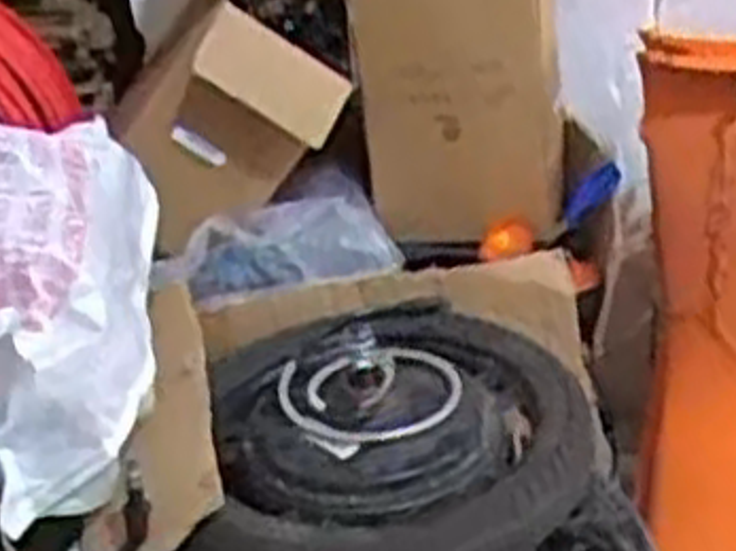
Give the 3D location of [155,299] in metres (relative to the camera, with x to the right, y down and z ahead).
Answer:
(-0.192, 0.022, 1.345)

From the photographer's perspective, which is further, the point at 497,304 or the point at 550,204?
the point at 550,204

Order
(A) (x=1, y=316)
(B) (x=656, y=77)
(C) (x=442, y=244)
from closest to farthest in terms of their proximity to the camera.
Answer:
(A) (x=1, y=316) → (B) (x=656, y=77) → (C) (x=442, y=244)

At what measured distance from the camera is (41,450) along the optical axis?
3.863 feet

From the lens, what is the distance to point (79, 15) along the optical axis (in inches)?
63.23

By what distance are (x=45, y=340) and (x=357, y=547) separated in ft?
0.946

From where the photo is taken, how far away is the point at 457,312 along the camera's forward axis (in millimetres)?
1387

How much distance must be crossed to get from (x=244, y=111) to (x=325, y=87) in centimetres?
8.5

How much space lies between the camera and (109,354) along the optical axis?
119.3cm

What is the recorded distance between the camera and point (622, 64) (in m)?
1.583

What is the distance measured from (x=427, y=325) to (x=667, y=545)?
0.363m

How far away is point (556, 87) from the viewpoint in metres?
1.521

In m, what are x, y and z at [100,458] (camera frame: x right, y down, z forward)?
(-0.216, 0.148, 1.195)

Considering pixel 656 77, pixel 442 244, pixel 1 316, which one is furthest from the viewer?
pixel 442 244

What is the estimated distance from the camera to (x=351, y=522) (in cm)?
114.3

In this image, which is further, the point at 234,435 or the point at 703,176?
the point at 703,176

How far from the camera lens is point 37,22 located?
1545 mm

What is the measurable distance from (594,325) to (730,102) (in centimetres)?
25.4

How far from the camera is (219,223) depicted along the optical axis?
4.789 feet

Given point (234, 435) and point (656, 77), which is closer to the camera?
point (234, 435)

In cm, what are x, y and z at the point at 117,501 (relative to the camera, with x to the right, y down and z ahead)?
(-20.4, 18.4, 120.6)

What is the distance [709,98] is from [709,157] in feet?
0.190

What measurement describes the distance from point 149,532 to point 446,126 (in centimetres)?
52.8
